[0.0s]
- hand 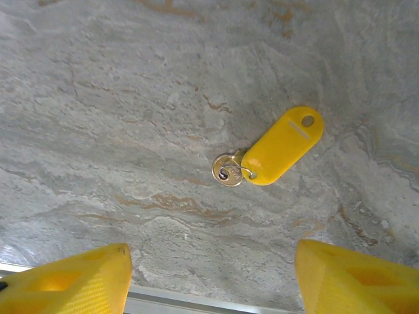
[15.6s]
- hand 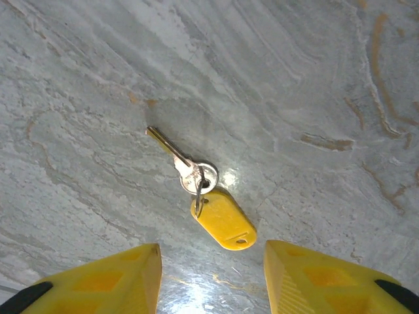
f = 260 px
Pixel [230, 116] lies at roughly 10.6cm from the camera.
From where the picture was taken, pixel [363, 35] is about 8.9cm away.
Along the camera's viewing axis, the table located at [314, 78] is 9.7cm out.
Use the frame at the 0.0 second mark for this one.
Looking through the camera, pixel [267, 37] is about 11.2cm away.
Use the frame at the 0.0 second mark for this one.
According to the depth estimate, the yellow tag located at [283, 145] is 12.8cm from the camera.
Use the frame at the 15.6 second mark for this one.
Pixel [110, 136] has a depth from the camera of 11.1cm.
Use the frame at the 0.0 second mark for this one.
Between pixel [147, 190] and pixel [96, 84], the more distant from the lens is pixel [147, 190].
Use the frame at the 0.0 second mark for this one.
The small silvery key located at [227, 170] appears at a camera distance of 14.1cm.
